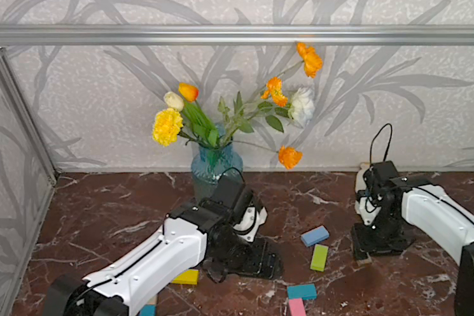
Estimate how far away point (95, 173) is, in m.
1.234
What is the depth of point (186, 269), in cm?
63.5
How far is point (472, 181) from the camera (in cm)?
121.8
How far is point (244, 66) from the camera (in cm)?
104.6
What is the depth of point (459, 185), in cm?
121.0
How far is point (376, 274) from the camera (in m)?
1.039
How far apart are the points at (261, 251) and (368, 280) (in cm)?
33.7
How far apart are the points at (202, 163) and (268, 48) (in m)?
0.289
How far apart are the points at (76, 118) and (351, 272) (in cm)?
75.2
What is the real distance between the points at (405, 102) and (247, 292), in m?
0.587
